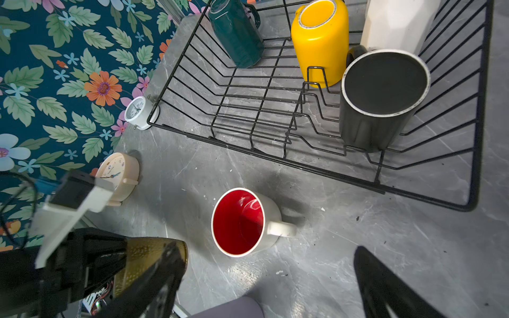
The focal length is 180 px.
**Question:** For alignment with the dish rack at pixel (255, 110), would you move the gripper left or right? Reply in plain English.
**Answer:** Relative to the gripper, the dish rack is on the left.

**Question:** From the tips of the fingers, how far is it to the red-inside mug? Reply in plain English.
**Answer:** The gap from the gripper tips to the red-inside mug is around 22.7 centimeters.

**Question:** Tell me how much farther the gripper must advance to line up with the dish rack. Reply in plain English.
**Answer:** To be level with the dish rack, the gripper must still advance 32.4 centimeters.

